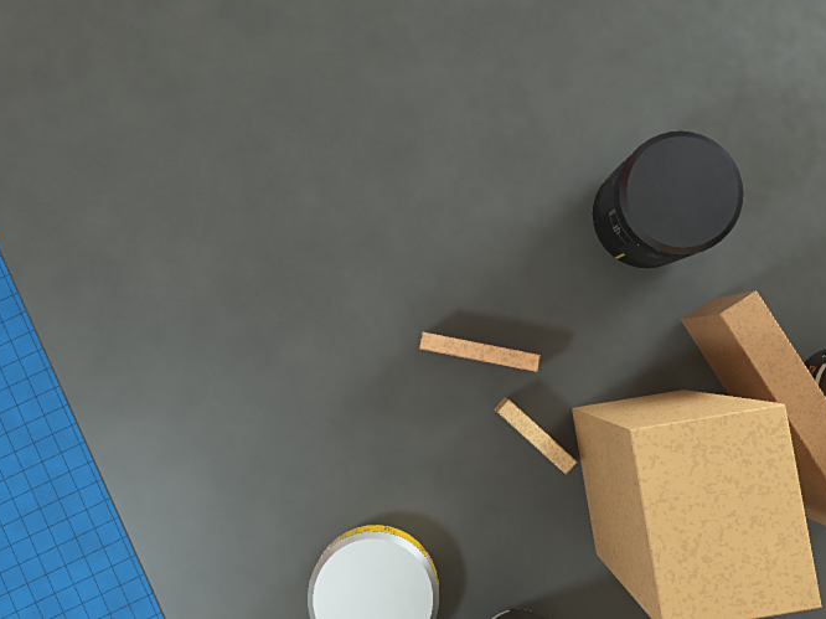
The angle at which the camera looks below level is 88°.
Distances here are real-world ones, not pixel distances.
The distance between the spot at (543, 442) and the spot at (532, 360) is 5.3 centimetres.
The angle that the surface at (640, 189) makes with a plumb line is 90°.
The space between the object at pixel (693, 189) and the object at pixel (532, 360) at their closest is 8.6 centimetres.
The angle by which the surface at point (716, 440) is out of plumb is 90°.
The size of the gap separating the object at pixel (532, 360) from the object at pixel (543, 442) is 2.1 centimetres.
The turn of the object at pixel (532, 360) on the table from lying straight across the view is 11°.
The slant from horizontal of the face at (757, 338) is 0°.
